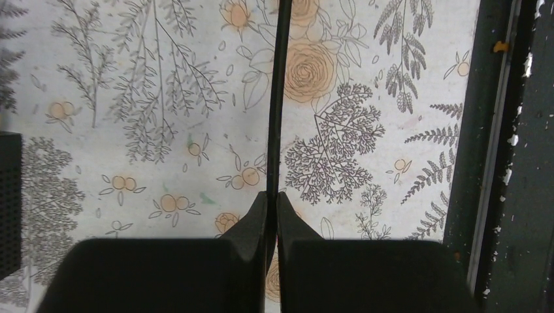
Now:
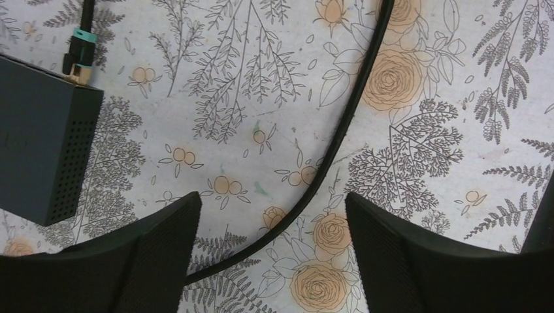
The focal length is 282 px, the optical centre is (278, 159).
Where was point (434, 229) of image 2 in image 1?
[373, 201]
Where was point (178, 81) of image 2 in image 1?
[99, 110]
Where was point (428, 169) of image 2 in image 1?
[357, 148]
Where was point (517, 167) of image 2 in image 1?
[431, 131]
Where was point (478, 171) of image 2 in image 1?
[400, 141]
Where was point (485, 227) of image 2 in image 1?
[416, 190]
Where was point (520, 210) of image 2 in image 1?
[441, 168]
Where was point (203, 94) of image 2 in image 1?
[129, 118]
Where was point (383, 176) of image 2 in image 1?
[319, 162]
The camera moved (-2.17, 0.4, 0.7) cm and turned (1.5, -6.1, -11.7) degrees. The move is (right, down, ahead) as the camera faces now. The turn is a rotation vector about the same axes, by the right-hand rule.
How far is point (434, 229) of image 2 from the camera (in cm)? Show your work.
Same point in image 1: (373, 201)
Lens distortion: small
With the camera's turn undone = (373, 201) rotated by (-1.5, 6.1, 11.7) degrees = (396, 233)
Shift in x = 396 - 434 = -38 px
Pixels from centre = 396 - 278 = 118 px
Depth = (focal length * move right - pixels from centre * move ahead) / shift = (282 * (-2.17) - 118 * 0.7) / (-38) = (-611.94 - 82.6) / (-38) = -694.54 / (-38) = 18.3 cm
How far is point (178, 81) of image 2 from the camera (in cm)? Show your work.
Same point in image 1: (99, 110)
Lens distortion: small
With the camera's turn undone = (99, 110) rotated by (-1.5, 6.1, 11.7) degrees = (151, 90)
Shift in x = 151 - 178 = -27 px
Pixels from centre = 151 - 278 = -127 px
Depth = (focal length * move right - pixels from centre * move ahead) / shift = (282 * (-2.17) - (-127) * 0.7) / (-27) = (-611.94 - (-88.9)) / (-27) = -523.04 / (-27) = 19.4 cm
